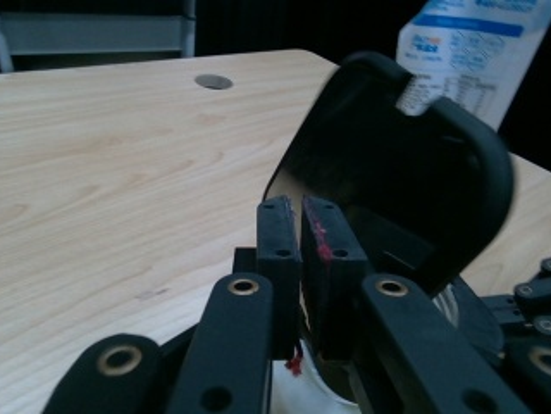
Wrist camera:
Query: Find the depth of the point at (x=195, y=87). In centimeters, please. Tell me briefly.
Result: Roughly 45.7 cm.
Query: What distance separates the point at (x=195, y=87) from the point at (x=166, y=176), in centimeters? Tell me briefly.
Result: Estimated: 19.2 cm.
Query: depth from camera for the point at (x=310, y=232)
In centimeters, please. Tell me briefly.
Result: The point at (x=310, y=232) sits about 9.1 cm away.
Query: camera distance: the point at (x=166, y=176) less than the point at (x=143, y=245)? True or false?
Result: false
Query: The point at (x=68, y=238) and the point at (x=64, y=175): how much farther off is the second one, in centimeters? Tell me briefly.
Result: Approximately 4.8 cm.
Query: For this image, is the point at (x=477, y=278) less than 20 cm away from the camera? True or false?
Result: false
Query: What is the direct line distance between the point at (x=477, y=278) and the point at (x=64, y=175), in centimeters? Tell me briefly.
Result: It's about 32.8 cm.
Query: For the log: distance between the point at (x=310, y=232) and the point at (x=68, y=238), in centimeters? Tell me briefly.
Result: About 20.7 cm, straight-line.
